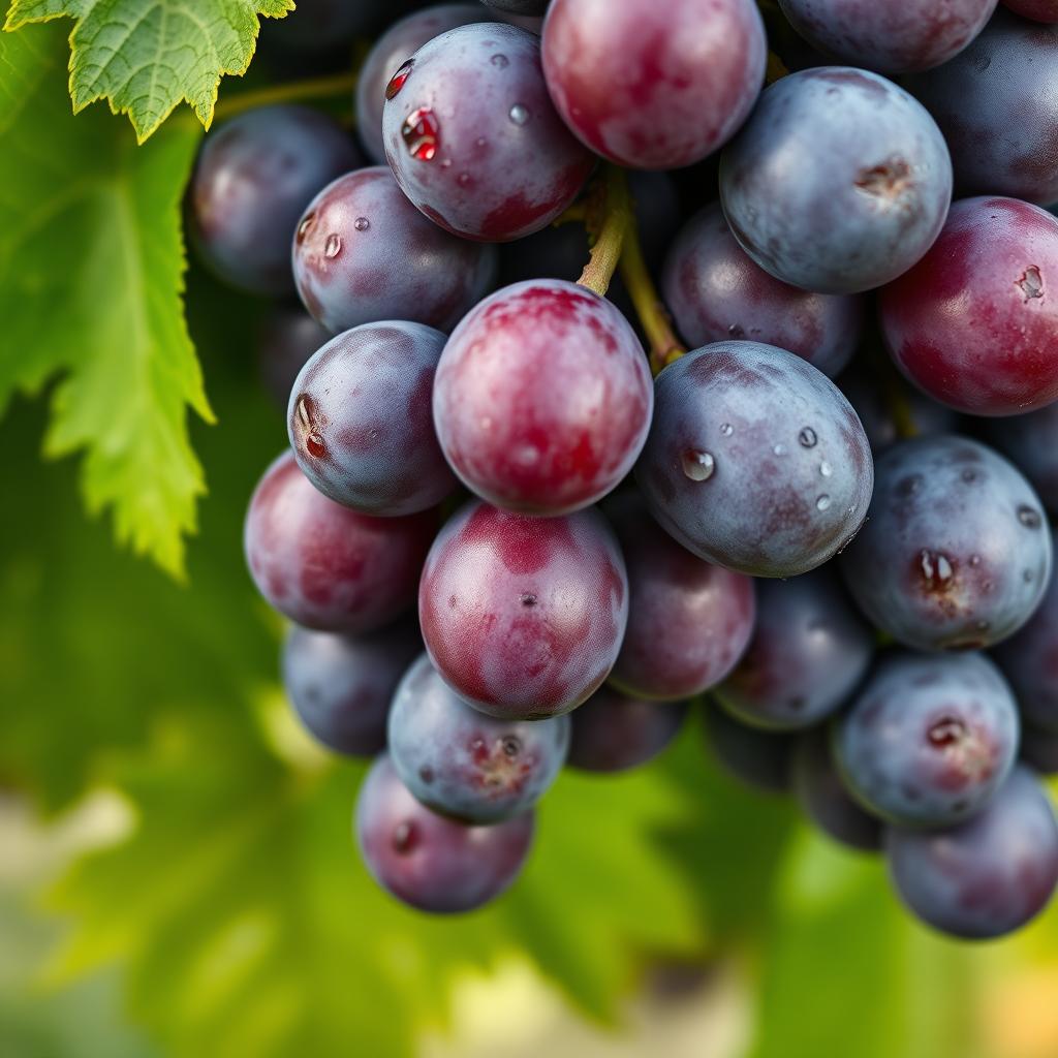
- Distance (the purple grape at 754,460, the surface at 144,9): 7.2 cm
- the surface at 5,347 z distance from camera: 19.9 cm
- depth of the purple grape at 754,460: 15.1 cm
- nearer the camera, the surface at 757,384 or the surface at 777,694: the surface at 757,384
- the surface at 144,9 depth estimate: 17.1 cm
